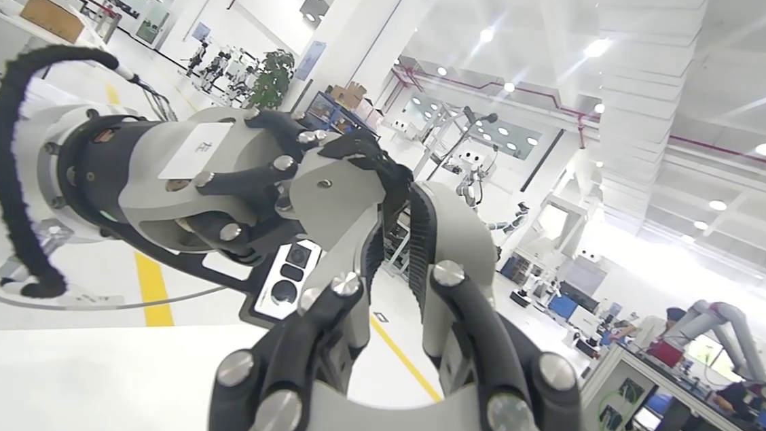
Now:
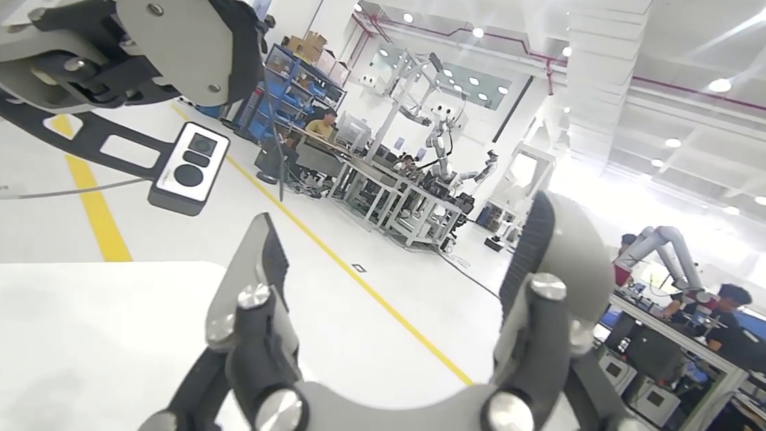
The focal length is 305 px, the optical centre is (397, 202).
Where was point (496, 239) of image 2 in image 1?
[523, 294]
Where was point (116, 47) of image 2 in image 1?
[270, 209]
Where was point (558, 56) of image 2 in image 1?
[590, 111]
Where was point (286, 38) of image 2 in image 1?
[330, 87]
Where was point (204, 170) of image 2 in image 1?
[298, 284]
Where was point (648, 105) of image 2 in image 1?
[688, 165]
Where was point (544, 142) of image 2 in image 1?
[574, 195]
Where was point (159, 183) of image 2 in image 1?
[257, 305]
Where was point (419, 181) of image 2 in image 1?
hidden
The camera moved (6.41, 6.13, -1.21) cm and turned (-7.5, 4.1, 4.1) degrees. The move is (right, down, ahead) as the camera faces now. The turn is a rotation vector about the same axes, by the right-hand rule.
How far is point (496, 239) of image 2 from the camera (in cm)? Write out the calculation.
Match in image 1: (523, 294)
Lens distortion: small
Without the rotation = (523, 294) rotated by (7.5, -4.1, -4.1) degrees = (500, 242)
Disparity in x = 500 - 496 = 4 px, too small to triangulate
Estimated depth ≈ 729.4 cm
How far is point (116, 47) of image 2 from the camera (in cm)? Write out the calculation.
Match in image 1: (270, 209)
Lens distortion: small
Without the rotation = (270, 209) rotated by (7.5, -4.1, -4.1) degrees = (242, 179)
Disparity in y = 179 - 47 = 132 px
Pixels from centre = 179 - 202 = -23 px
Depth = (focal length · move down - pixels from centre · move ahead) / disparity = (305 · 6.13 - (-23) · (-1.21)) / 132 = (1869.65 - 27.83) / 132 = 1841.82 / 132 = 14.0 cm
